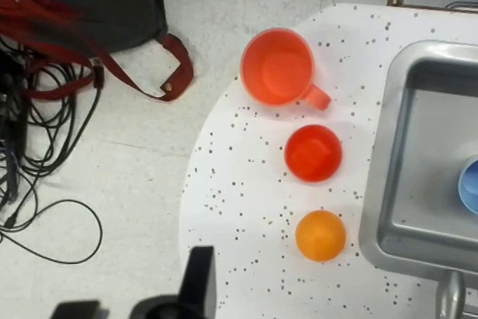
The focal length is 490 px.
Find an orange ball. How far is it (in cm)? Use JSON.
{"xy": [320, 235], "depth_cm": 39.4}
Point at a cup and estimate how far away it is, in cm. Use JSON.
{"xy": [277, 68], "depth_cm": 38.5}
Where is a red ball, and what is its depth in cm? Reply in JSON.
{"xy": [313, 153], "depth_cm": 39.4}
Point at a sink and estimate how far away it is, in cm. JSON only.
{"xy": [386, 167], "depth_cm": 40.4}
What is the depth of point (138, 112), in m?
1.097
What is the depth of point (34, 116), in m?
1.173
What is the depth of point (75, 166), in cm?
117.2
